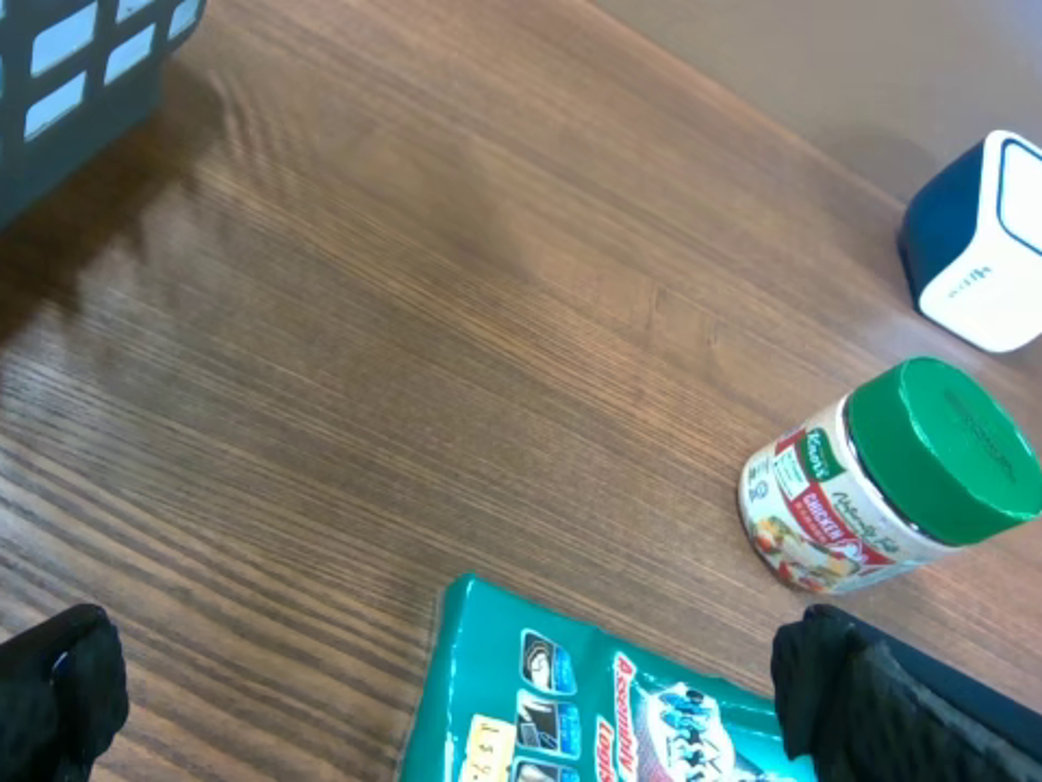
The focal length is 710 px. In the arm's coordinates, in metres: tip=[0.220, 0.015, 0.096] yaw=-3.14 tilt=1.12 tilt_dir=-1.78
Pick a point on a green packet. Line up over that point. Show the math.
Green packet: pixel (556, 704)
Going straight down, the gripper lands at: (279, 756)
Gap right in the image ≈ 0.071 m
Gap up in the image ≈ 0.015 m
Image right, in the arm's axes = (cos(yaw), sin(yaw)) = (cos(-3.14), sin(-3.14)) = (-1.000, -0.002)
Image up, in the arm's axes = (-sin(yaw), cos(yaw)) = (0.002, -1.000)
Move = gap right * image right + gap up * image up = 0.071 * (-1.000, -0.002) + 0.015 * (0.002, -1.000) = (-0.071, -0.015) m
New position = tip + move = (0.220, 0.015) + (-0.071, -0.015) = (0.149, 0.000) m
Distance to move = sqrt((-0.071)^2 + (-0.015)^2) = 0.073 m
Lined up to begin with (within 0.02 m)? 0.073 >= 0.02, so no
